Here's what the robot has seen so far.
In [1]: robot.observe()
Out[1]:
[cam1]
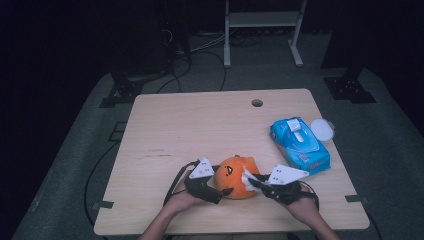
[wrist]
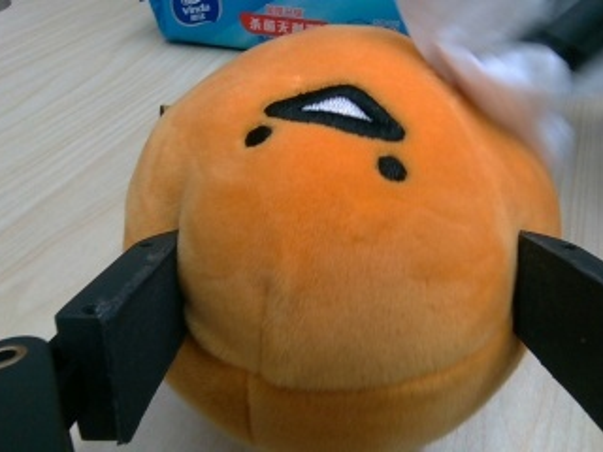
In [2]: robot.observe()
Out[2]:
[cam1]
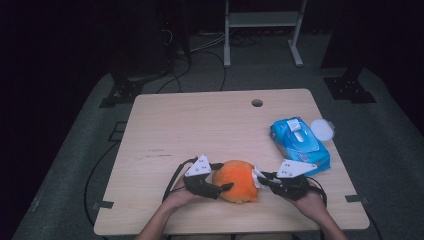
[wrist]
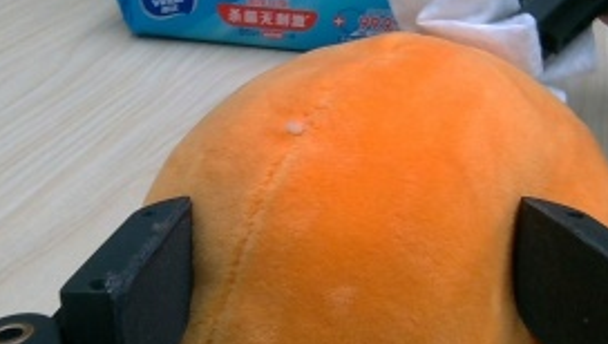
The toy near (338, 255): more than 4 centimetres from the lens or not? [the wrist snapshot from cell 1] Yep.
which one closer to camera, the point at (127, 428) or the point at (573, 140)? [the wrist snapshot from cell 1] The point at (127, 428).
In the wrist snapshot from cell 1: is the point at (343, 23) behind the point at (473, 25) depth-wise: Yep.
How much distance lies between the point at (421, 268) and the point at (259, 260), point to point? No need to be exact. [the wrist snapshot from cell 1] About 3 centimetres.
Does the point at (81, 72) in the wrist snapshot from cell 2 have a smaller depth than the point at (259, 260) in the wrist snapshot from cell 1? Nope.
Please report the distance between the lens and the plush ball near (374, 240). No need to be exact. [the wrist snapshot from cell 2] About 8 centimetres.
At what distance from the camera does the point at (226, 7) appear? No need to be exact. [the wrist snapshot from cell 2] About 30 centimetres.
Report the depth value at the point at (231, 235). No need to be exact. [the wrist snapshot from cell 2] About 8 centimetres.
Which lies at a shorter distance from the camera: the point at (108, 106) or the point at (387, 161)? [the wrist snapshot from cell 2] The point at (387, 161).
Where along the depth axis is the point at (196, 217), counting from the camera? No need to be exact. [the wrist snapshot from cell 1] About 8 centimetres.
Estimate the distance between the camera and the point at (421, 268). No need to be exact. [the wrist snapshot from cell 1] About 7 centimetres.
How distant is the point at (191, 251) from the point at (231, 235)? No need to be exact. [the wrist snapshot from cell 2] About 1 centimetre.
